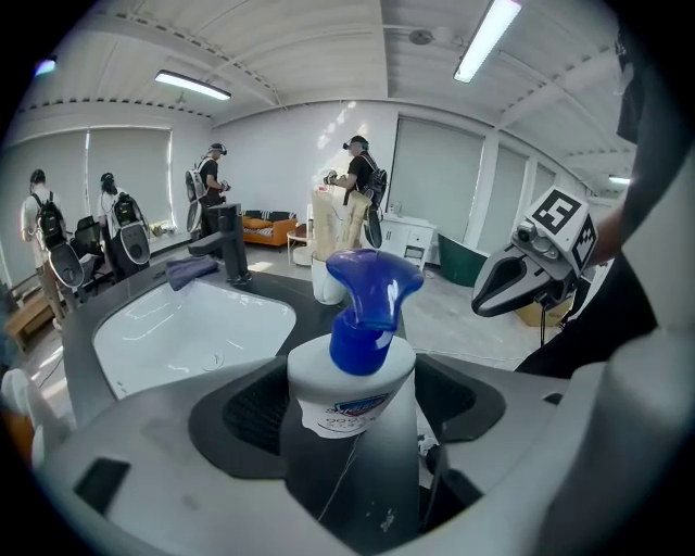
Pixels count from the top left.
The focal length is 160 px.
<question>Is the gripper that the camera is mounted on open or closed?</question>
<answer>It is open, with its jaws apart on either side of a bottle.</answer>
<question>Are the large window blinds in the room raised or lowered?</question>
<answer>Lowered</answer>
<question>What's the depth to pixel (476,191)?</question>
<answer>Roughly 218.6 cm.</answer>
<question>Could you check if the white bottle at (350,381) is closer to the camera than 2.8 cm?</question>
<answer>No.</answer>
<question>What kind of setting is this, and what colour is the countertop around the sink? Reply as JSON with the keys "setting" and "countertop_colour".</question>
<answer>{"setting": "indoor room", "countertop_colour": "black"}</answer>
